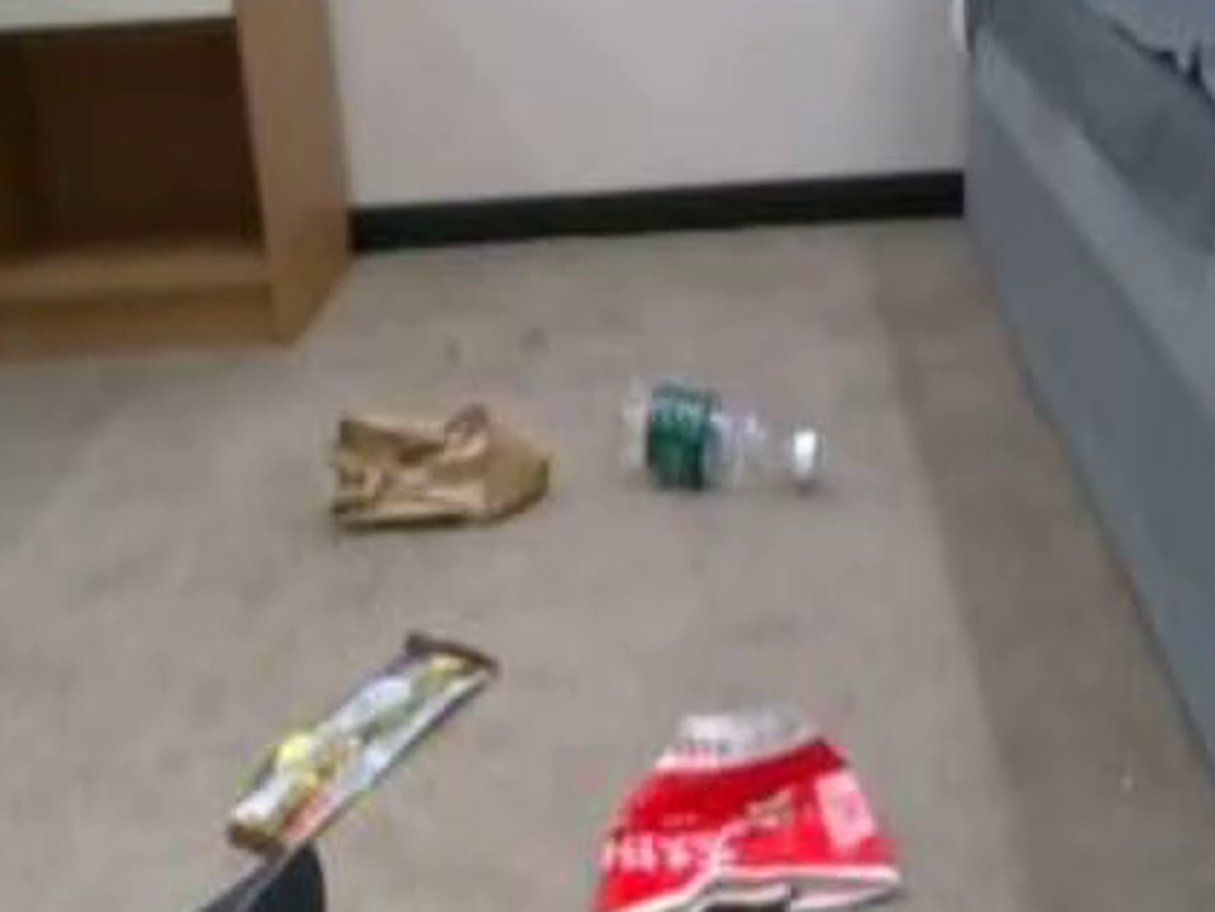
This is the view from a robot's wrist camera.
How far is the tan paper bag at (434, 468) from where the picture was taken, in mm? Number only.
1163
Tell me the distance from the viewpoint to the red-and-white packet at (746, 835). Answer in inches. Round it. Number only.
31
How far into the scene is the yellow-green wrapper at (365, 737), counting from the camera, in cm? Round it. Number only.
90
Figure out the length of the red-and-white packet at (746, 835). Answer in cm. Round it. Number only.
15
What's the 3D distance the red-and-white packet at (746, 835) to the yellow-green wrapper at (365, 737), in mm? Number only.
277
